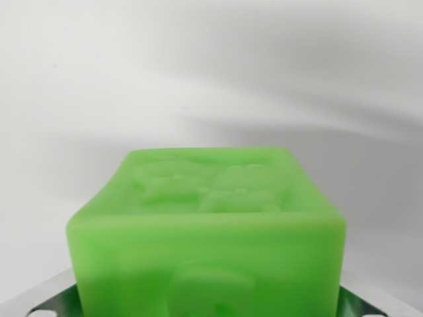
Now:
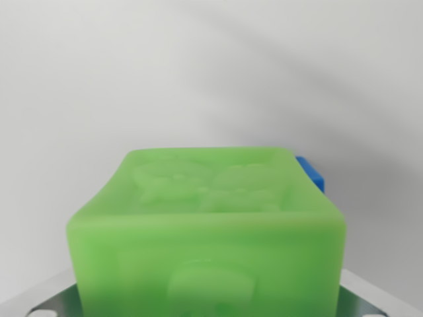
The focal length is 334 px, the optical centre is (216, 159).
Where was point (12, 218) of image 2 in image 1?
out of view
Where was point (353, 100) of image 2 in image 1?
out of view
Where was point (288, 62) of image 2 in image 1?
out of view
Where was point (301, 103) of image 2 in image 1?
out of view
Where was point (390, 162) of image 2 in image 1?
out of view
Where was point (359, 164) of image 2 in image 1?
out of view
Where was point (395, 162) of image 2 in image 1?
out of view
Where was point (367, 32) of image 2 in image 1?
out of view
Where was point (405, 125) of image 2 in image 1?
out of view
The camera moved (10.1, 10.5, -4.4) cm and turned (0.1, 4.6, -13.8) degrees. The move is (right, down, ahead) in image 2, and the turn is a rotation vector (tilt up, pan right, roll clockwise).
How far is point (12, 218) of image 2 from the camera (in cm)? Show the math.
Same point in image 1: out of view, so can't triangulate
Estimated depth ≈ 27.5 cm
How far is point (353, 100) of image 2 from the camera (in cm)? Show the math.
Same point in image 1: out of view, so can't triangulate
Estimated depth ≈ 24.9 cm
